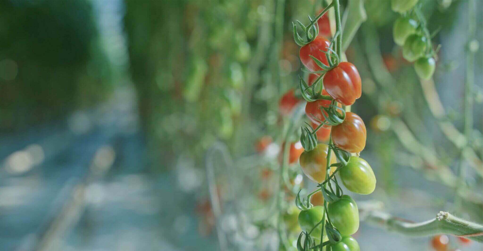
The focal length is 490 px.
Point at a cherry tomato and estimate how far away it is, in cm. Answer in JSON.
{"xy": [344, 215], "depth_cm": 44.1}
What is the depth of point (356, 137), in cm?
44.0
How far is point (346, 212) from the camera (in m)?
0.440
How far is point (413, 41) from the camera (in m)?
0.616
